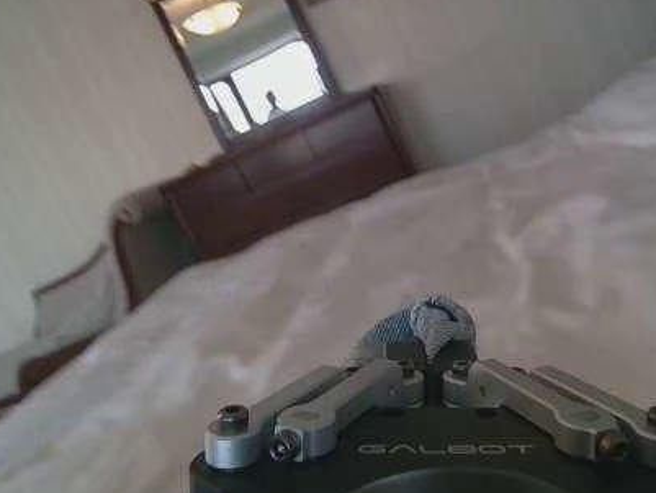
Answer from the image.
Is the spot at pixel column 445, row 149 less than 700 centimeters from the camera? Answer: yep
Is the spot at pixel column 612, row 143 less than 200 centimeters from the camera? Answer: yep
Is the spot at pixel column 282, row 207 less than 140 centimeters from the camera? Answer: nope
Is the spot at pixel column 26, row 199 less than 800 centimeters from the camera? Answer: yep
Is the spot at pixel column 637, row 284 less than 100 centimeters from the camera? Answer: yep
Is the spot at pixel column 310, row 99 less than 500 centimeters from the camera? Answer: yep
